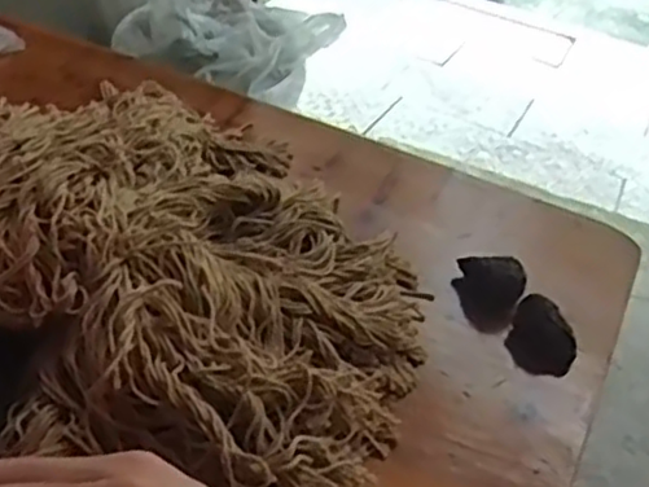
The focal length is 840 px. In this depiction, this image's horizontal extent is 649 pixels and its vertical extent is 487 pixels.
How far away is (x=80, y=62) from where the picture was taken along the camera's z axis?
0.681 m

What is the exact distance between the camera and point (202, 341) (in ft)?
1.369

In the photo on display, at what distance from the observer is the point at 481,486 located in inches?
17.27

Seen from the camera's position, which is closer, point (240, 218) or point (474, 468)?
point (474, 468)

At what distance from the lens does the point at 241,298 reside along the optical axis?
449 millimetres

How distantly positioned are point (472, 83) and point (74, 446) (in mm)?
1885

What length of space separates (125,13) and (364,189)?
929 millimetres

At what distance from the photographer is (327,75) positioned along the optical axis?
198.8 centimetres

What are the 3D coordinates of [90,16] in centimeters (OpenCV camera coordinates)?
(-37.1, -36.0, 132.9)

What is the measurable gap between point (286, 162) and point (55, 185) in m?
0.191

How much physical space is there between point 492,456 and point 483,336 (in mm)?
83

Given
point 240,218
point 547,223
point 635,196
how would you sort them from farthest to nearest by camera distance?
point 635,196 → point 547,223 → point 240,218

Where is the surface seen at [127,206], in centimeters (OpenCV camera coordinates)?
(-11.1, -2.1, 47.5)

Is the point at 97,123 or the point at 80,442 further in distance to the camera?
the point at 97,123

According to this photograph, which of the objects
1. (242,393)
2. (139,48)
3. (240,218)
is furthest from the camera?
(139,48)

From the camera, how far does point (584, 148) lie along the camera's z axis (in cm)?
198.1

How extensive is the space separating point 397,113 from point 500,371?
1542 mm

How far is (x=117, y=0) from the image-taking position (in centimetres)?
136.4

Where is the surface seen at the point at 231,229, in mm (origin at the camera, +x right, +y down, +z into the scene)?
(-58, -8, 519)

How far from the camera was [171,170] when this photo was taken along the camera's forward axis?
1.761ft

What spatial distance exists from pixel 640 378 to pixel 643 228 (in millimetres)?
415

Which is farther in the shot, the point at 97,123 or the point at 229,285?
the point at 97,123

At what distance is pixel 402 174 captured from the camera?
605 millimetres
